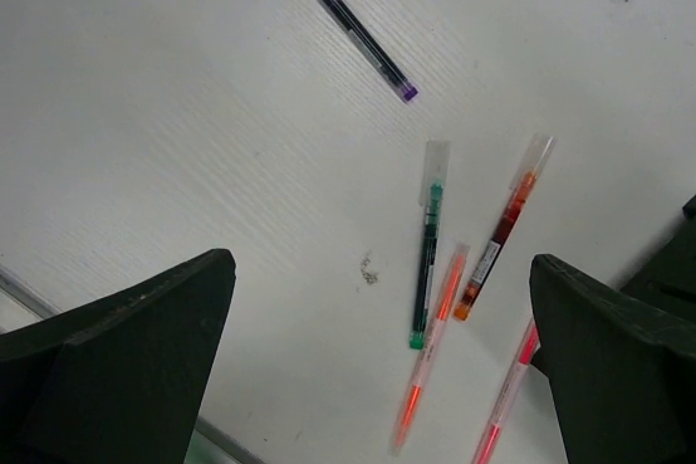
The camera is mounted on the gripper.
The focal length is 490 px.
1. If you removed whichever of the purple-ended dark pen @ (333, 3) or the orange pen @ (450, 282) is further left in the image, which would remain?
The orange pen
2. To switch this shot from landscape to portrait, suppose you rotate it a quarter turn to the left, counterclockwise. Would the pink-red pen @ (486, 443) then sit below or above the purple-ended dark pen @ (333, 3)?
Above
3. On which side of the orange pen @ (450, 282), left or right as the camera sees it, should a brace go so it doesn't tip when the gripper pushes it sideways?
Right
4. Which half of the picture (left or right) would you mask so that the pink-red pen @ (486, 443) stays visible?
Left
